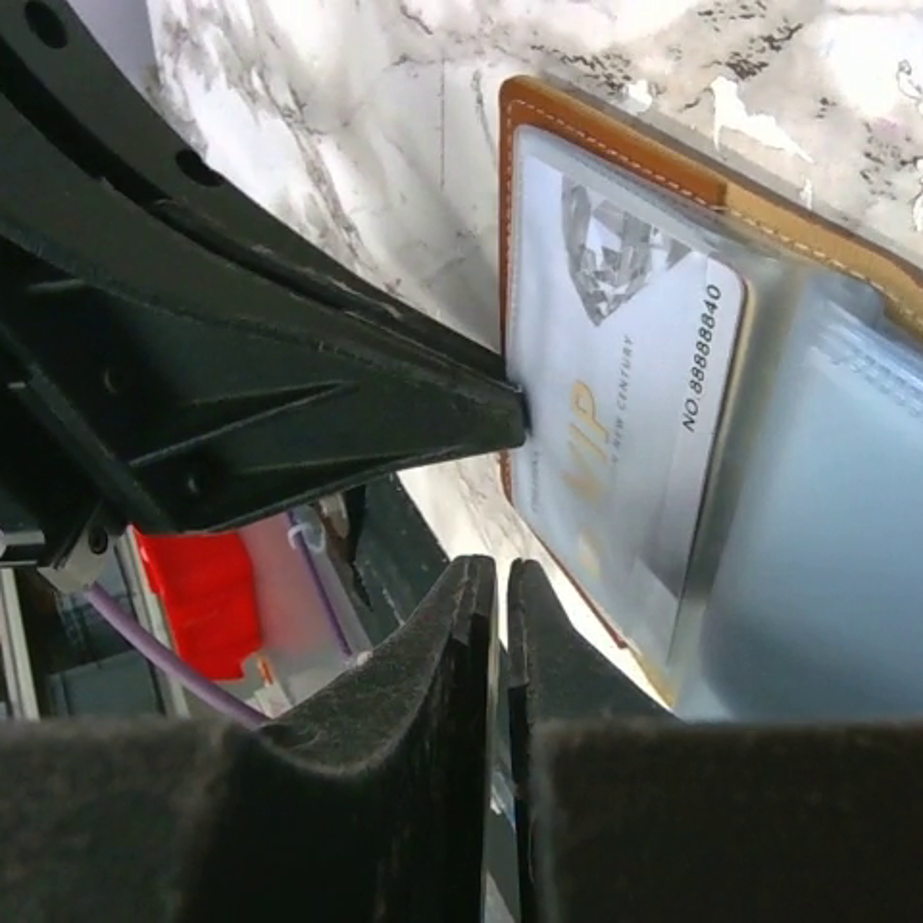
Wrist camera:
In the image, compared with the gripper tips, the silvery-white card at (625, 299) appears higher.
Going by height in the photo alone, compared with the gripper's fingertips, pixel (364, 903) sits lower.
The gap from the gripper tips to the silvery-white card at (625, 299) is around 0.05 meters.
